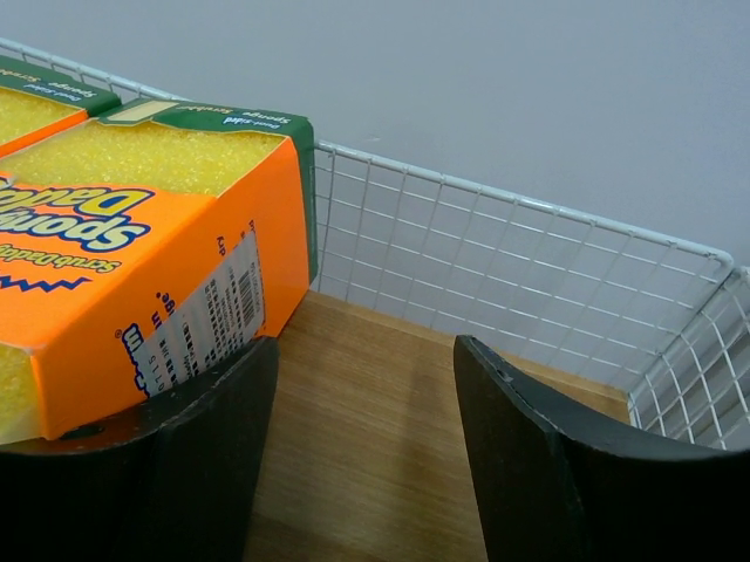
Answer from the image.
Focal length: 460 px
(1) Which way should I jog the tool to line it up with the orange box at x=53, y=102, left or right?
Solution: left
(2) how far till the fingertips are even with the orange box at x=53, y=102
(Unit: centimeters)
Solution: approximately 6.3 centimetres
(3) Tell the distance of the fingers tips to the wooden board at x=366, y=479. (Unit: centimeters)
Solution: approximately 4.2 centimetres
